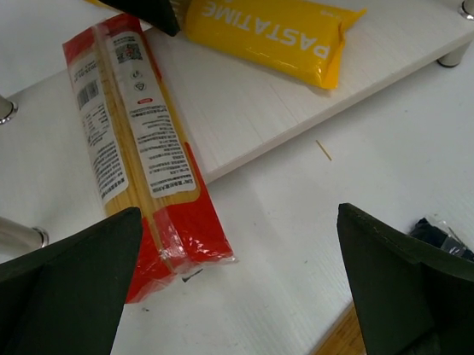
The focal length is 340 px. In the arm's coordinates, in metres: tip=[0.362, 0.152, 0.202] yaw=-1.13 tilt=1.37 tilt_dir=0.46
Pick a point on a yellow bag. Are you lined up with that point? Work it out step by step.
Yellow bag: at (266, 26)
Where the gripper would land if lowered vertically: (265, 282)
Error right in the image ~ 0.013 m
Error up in the image ~ 0.207 m
Image right, in the arm's axes = (cos(yaw), sin(yaw)) = (cos(-1.13), sin(-1.13)) = (0.427, -0.904)
Image up, in the arm's axes = (-sin(yaw), cos(yaw)) = (0.904, 0.427)
Move = error right * image right + error up * image up = 0.013 * (0.427, -0.904) + 0.207 * (0.904, 0.427) = (0.193, 0.077) m
Goal = tip + move = (0.362, 0.152) + (0.193, 0.077) = (0.555, 0.229) m
Distance to move = sqrt(0.193**2 + 0.077**2) = 0.208 m
Lined up (within 0.02 m)? 0.208 >= 0.02, so no
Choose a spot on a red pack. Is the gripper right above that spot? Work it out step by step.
Red pack: at (134, 142)
Where the gripper would land if lowered vertically: (265, 282)
Error right in the image ~ -0.099 m
Error up in the image ~ 0.095 m
Image right, in the arm's axes = (cos(yaw), sin(yaw)) = (cos(-1.13), sin(-1.13)) = (0.427, -0.904)
Image up, in the arm's axes = (-sin(yaw), cos(yaw)) = (0.904, 0.427)
Move = error right * image right + error up * image up = -0.099 * (0.427, -0.904) + 0.095 * (0.904, 0.427) = (0.044, 0.130) m
Goal = tip + move = (0.362, 0.152) + (0.044, 0.130) = (0.406, 0.282) m
Distance to move = sqrt(0.044**2 + 0.130**2) = 0.137 m
Lined up (within 0.02 m)? 0.137 >= 0.02, so no
